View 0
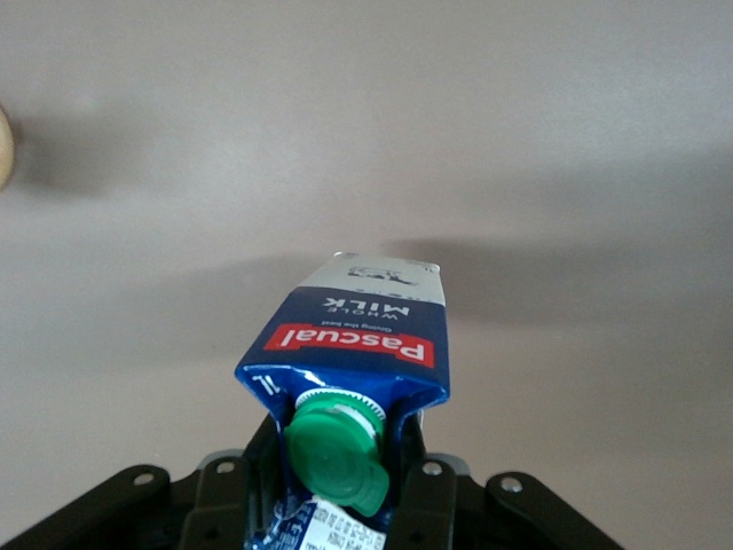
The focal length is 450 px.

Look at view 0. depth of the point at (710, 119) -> 38.9 centimeters
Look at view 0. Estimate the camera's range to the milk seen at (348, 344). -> 14.4 centimeters
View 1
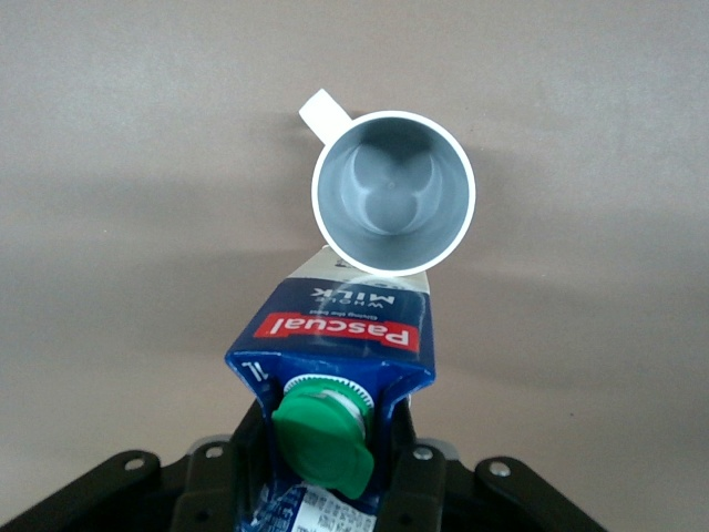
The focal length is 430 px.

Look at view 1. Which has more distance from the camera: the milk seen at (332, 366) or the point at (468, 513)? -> The milk seen at (332, 366)
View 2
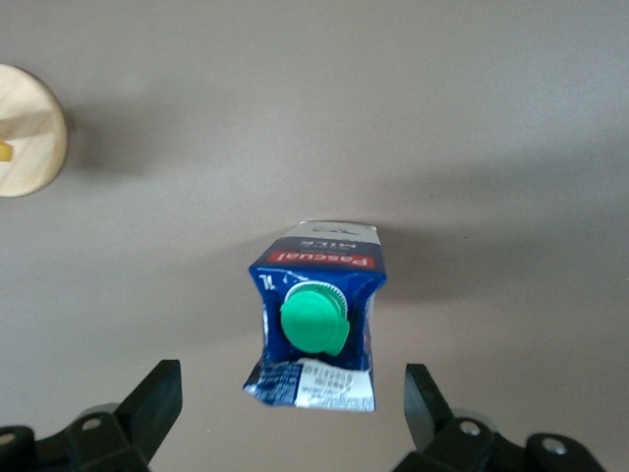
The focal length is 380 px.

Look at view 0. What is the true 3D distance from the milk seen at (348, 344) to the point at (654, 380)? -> 43.4 centimeters
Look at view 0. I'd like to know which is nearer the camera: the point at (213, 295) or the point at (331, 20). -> The point at (331, 20)
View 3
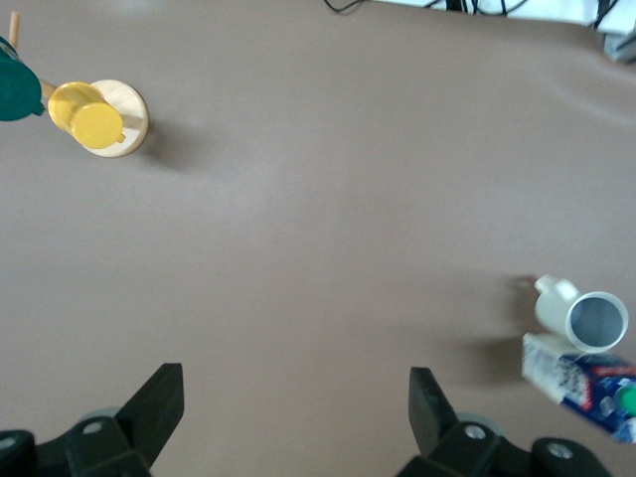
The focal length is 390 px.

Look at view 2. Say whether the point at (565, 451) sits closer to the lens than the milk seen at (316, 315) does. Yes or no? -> Yes
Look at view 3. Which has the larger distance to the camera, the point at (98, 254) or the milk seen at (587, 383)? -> The point at (98, 254)
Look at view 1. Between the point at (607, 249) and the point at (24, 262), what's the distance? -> 45.1 centimeters
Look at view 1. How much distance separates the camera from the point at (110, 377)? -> 36.8 centimeters
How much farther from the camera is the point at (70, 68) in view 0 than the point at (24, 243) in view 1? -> 6.9 centimeters
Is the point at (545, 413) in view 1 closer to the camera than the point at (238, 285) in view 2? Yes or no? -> Yes
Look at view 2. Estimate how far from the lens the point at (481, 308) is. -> 37.6 centimeters
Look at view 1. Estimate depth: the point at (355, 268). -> 22.0 centimeters
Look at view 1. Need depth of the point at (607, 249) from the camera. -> 30.5 centimeters
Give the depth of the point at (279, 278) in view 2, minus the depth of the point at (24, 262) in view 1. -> -15.2 centimeters
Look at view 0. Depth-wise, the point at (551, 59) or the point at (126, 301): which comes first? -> The point at (551, 59)
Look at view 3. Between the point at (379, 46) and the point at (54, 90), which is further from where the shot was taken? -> The point at (379, 46)
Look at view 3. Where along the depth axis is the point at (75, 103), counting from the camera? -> 50.4 centimeters
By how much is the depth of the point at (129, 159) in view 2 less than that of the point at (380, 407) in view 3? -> 27.8 centimeters
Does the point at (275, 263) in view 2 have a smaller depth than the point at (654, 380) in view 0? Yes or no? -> Yes
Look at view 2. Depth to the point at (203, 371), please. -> 42.0 centimeters
